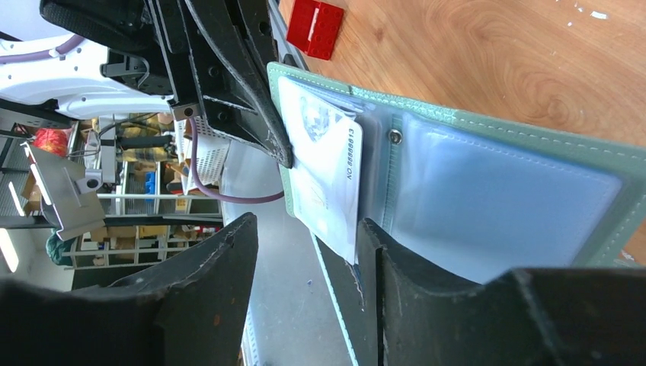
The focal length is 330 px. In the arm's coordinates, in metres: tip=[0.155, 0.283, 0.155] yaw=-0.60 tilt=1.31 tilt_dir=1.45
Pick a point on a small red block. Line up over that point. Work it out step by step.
Small red block: pixel (315, 27)
Going straight down, the gripper lands at: (340, 221)
Error right in the image ≈ -0.187 m
Error up in the image ≈ 0.244 m
Image right, in the arm's axes = (cos(yaw), sin(yaw)) = (cos(-0.60), sin(-0.60)) = (0.825, -0.565)
Image up, in the arm's axes = (-sin(yaw), cos(yaw)) = (0.565, 0.825)
Move = error right × image right + error up × image up = -0.187 × (0.825, -0.565) + 0.244 × (0.565, 0.825) = (-0.016, 0.307) m
New position = tip + move = (0.155, 0.283) + (-0.016, 0.307) = (0.139, 0.590) m
Distance to move = √((-0.016)² + 0.307²) = 0.307 m
Lined up before moving (within 0.02 m)? 0.307 ≥ 0.02, so no
